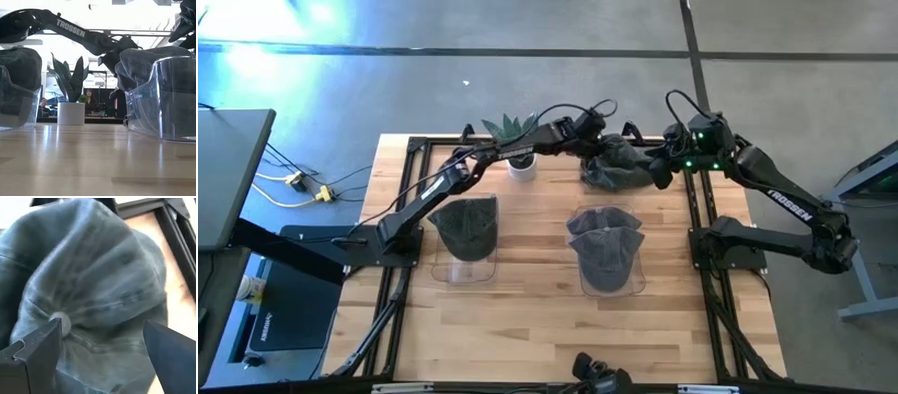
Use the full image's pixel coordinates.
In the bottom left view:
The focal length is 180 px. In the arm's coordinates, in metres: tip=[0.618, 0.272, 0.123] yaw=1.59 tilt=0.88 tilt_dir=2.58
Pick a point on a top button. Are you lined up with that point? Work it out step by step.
Top button: pixel (66, 326)
Spot straight below the gripper: (85, 333)
Error right in the picture ~ -0.019 m
Error up in the picture ~ 0.002 m
Picture right, in the arm's axes = (cos(yaw), sin(yaw)) = (cos(1.59), sin(1.59)) = (-0.019, 1.000)
Picture up, in the arm's axes = (-sin(yaw), cos(yaw)) = (-1.000, -0.019)
Move = error right * picture right + error up * picture up = -0.019 * (-0.019, 1.000) + 0.002 * (-1.000, -0.019) = (-0.002, -0.019) m
Goal = tip + move = (0.618, 0.272) + (-0.002, -0.019) = (0.616, 0.253) m
Distance to move = sqrt((-0.002)**2 + (-0.019)**2) = 0.019 m
Lined up (within 0.02 m)? 0.019 < 0.02, so yes
